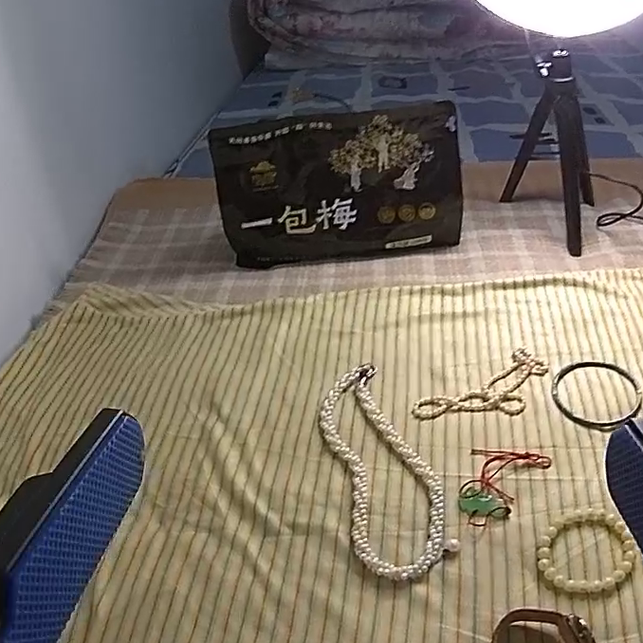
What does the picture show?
Jewelry, including necklaces and a beaded bracelet, lies on a striped cloth in front of a printed bag and a lamp on a stand, with blue gripper fingers at the edges.
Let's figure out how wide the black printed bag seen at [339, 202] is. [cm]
about 14.6 centimetres
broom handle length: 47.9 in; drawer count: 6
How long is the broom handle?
The broom handle is 47.9 in long.
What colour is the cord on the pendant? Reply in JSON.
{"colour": "red"}
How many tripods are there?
Just one
